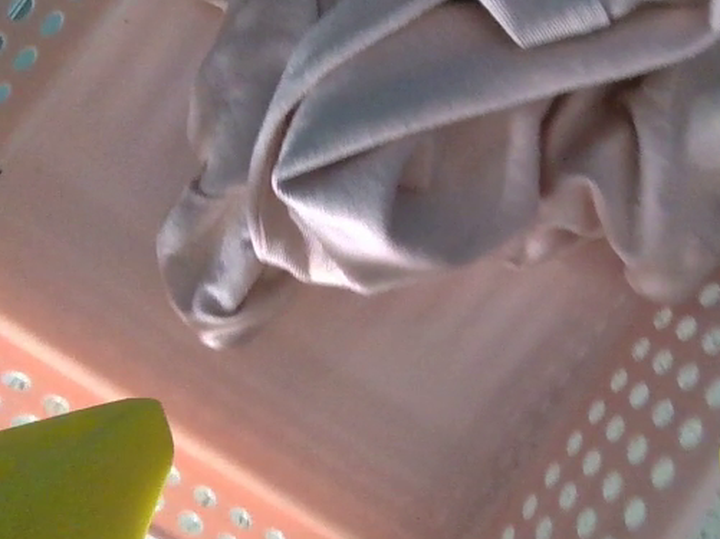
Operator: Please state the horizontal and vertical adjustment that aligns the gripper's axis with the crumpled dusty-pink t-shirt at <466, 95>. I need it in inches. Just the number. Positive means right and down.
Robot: (0.2, -1.5)
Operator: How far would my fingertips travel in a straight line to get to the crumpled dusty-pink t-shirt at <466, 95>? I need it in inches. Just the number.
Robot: 3.1
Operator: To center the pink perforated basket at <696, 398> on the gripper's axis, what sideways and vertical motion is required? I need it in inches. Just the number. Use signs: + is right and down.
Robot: (3.1, 2.2)
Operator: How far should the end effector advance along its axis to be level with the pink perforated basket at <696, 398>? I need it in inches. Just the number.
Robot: 2.6
